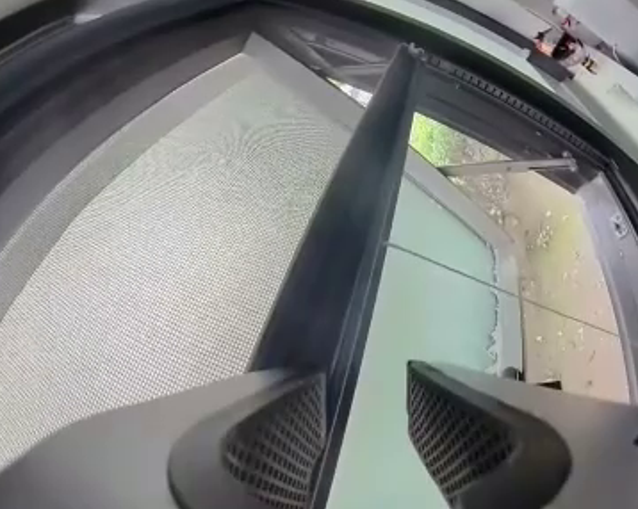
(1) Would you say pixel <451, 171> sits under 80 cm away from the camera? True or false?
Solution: true
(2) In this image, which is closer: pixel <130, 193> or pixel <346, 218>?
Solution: pixel <346, 218>
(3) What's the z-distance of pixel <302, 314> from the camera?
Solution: 12.5 cm
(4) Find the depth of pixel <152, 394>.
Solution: 22.5 cm
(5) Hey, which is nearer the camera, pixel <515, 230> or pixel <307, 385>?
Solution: pixel <307, 385>
